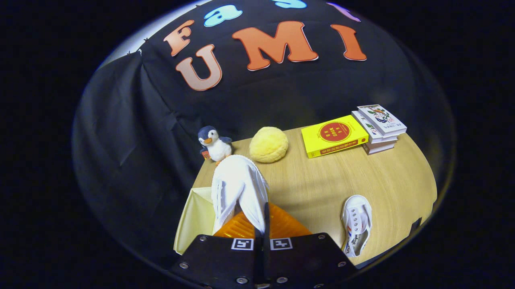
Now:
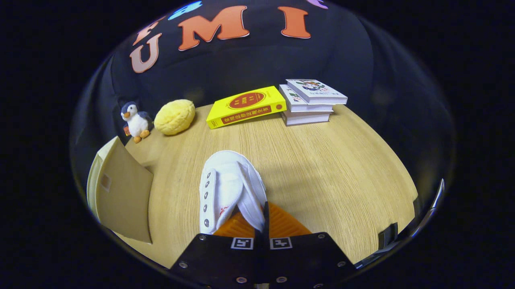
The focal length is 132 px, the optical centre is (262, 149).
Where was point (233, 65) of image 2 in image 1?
[307, 91]
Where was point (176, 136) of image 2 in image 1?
[273, 163]
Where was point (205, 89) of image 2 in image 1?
[280, 113]
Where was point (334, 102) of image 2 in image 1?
[398, 132]
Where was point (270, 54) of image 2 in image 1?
[338, 80]
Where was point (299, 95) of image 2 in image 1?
[374, 127]
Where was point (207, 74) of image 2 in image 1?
[283, 98]
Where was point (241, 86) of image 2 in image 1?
[315, 110]
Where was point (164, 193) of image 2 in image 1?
hidden
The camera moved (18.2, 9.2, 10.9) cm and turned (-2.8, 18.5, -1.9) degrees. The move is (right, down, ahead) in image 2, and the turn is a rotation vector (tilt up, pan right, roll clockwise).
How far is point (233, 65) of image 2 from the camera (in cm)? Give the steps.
In image 1: (307, 91)
Lens distortion: too large to triangulate
Depth by eye ≈ 48.3 cm
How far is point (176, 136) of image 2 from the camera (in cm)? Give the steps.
In image 1: (273, 163)
Lens distortion: too large to triangulate
Depth by eye ≈ 39.5 cm
